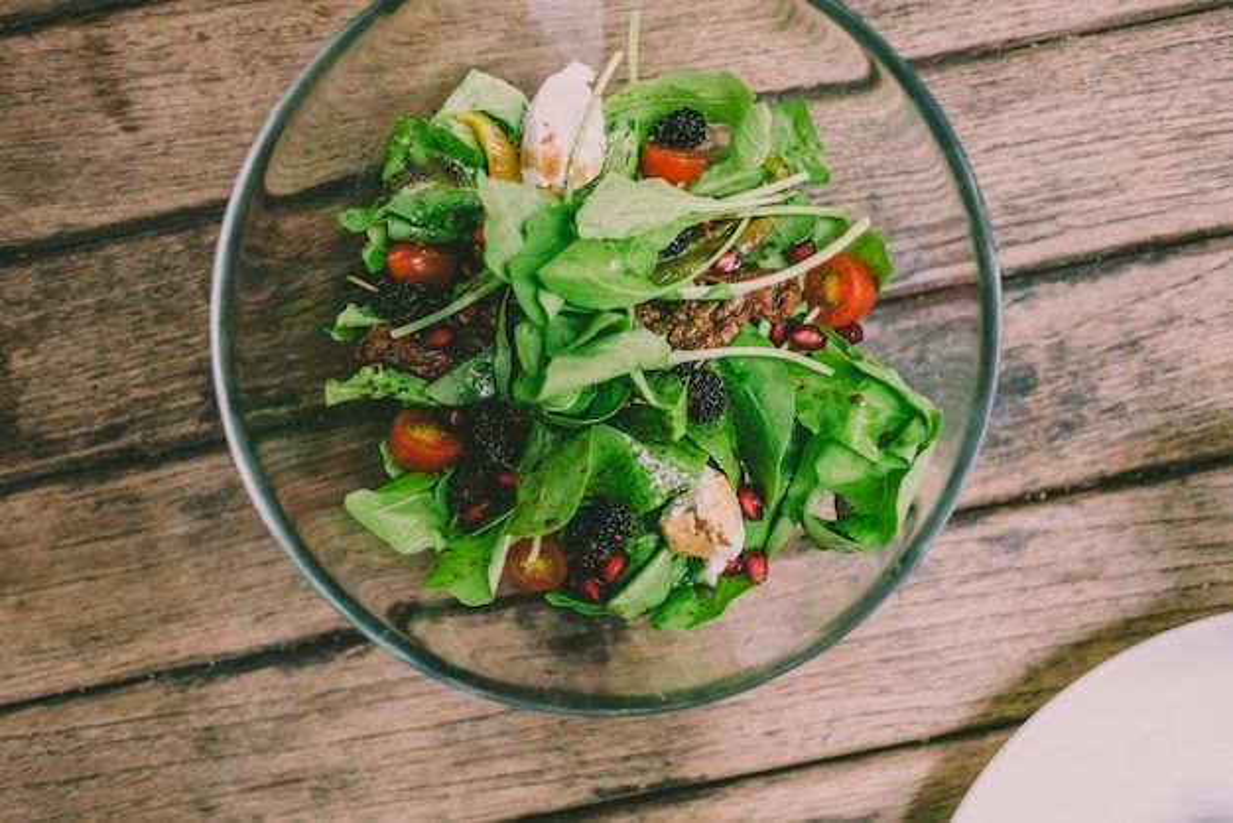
How much distance separates the camera from the salad greens pile at pixel <627, 371>, in inches? Leave out the unit.
=> 22.7
Estimate the camera's range to the cherry tomato at pixel <840, 290>. Measure in inches. Leave out the unit.
=> 25.4
How far does the white cheese slice at pixel <562, 132> lie from the point of view of this shot, in inches? Leave out the unit.
=> 24.2
